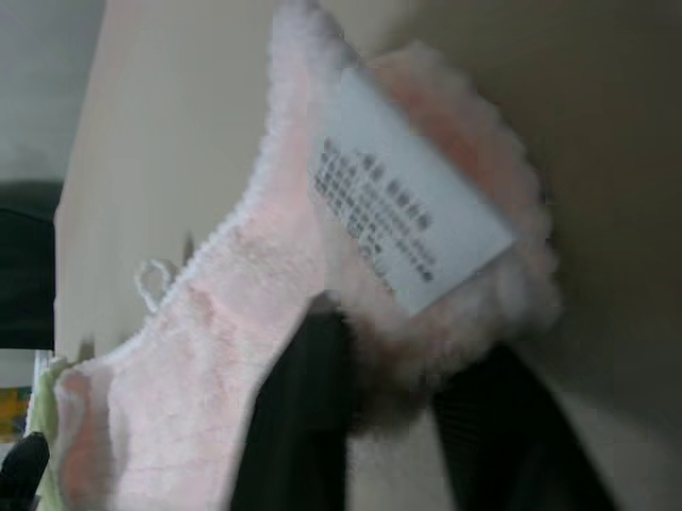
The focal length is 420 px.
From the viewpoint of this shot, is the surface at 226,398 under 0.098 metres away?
No.
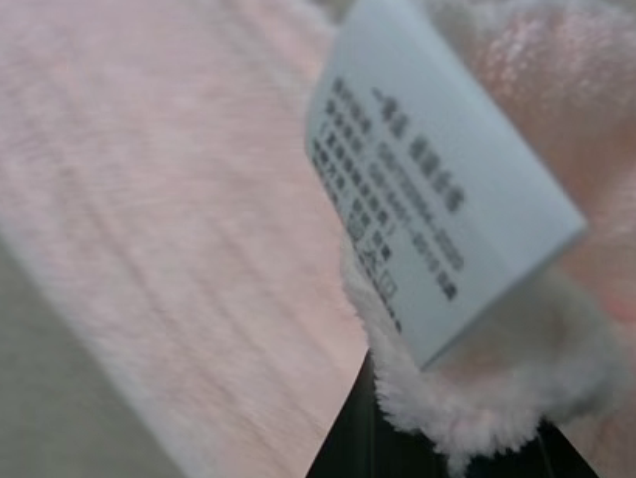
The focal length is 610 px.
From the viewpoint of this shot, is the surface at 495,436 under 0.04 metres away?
No.
